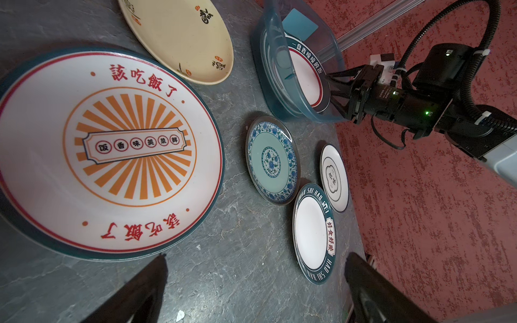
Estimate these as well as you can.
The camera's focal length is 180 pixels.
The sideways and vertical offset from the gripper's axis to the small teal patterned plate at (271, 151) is 0.032 metres right and 0.052 metres down.
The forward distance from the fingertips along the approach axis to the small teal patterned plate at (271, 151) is 0.251 metres.
